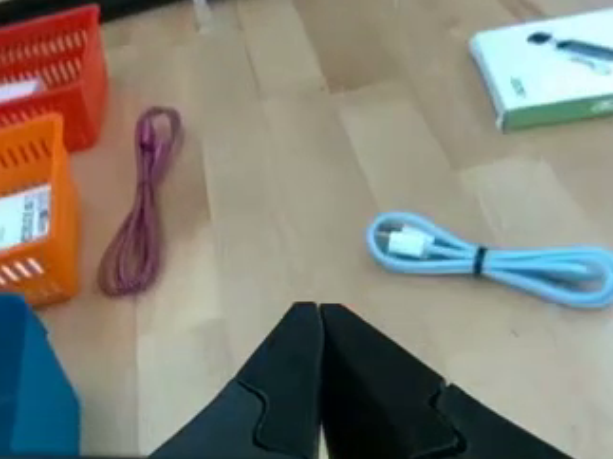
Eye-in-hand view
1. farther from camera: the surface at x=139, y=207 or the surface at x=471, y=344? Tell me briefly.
It's the surface at x=139, y=207.
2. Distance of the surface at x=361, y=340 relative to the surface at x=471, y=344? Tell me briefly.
Looks like 8.1 inches.
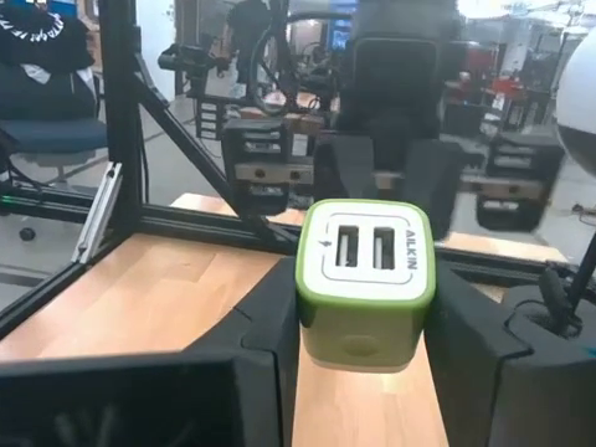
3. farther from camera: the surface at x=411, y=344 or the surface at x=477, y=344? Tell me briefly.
It's the surface at x=411, y=344.
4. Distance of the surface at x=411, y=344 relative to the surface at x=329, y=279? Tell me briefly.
Looks like 1.1 inches.
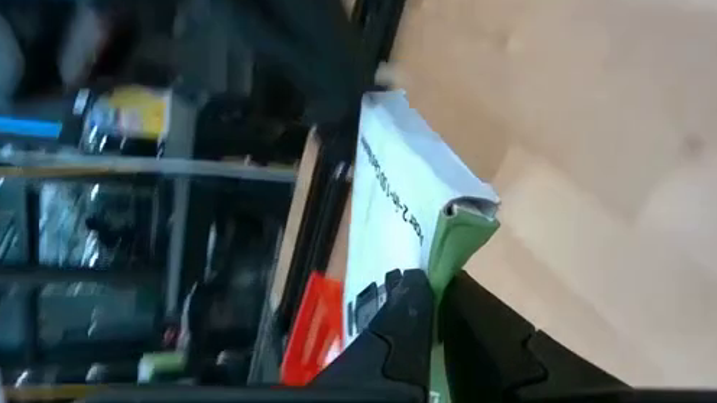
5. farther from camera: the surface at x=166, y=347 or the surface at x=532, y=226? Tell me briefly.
It's the surface at x=166, y=347.
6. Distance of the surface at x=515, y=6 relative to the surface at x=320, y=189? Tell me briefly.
Looks like 13.0 inches.
